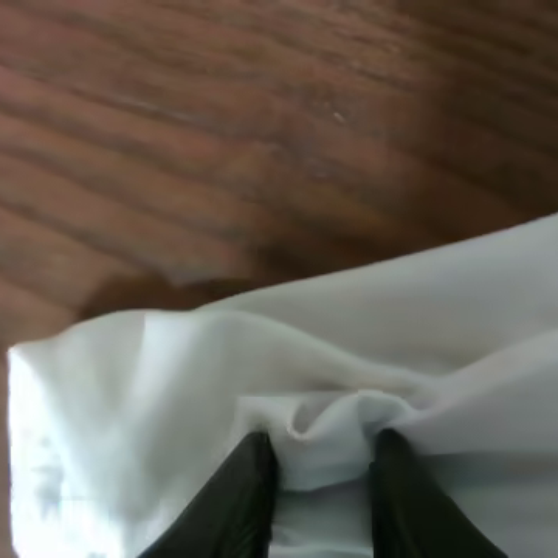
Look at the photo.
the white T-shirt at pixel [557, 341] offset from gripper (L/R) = 2 inches right
